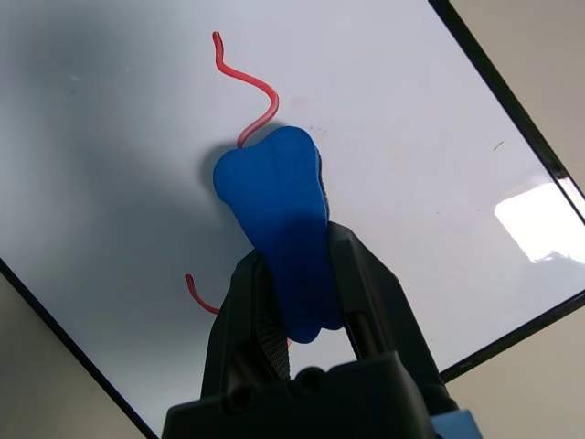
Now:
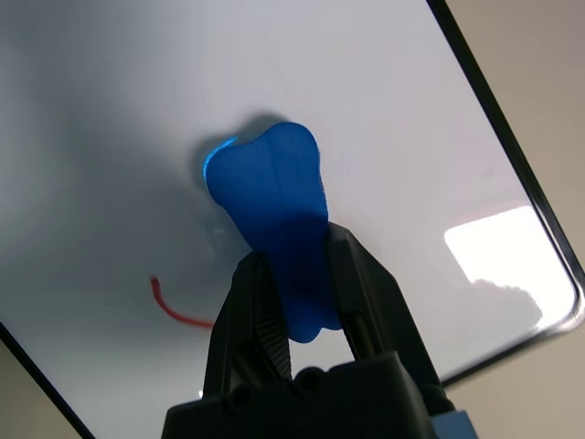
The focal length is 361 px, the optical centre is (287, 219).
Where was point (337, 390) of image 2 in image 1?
on the gripper
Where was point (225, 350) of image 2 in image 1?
on the gripper
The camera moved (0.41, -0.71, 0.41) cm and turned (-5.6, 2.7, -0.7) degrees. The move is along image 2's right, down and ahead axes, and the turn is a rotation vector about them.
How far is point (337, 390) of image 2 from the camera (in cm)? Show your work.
In image 1: it moves with the camera, so can't triangulate
Depth ≈ 6.1 cm
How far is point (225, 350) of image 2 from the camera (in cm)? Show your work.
In image 1: it moves with the camera, so can't triangulate
Depth ≈ 9.1 cm
